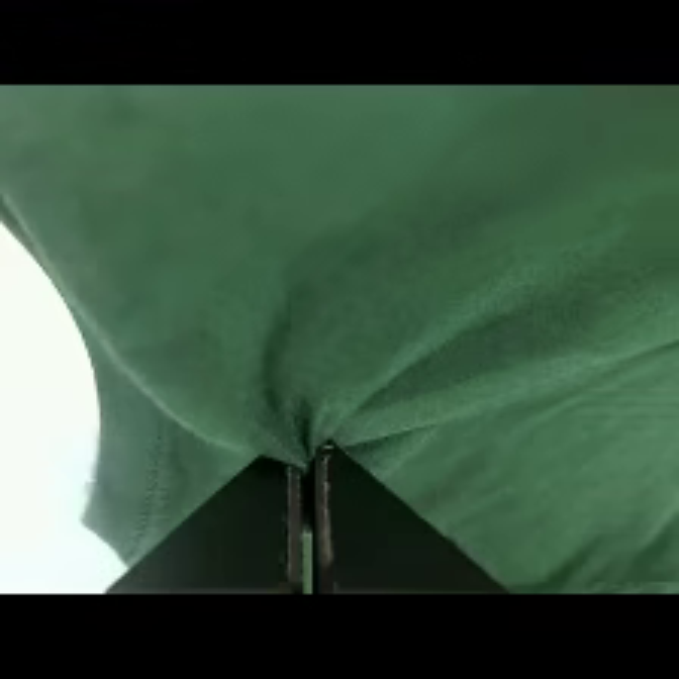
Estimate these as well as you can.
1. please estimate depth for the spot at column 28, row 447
24.5 cm
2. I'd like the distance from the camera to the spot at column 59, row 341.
22.7 cm
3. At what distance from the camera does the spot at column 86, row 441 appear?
24.9 cm
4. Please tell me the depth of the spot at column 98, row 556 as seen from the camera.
27.7 cm
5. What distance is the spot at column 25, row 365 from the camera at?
22.9 cm
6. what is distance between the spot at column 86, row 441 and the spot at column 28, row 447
1.9 cm
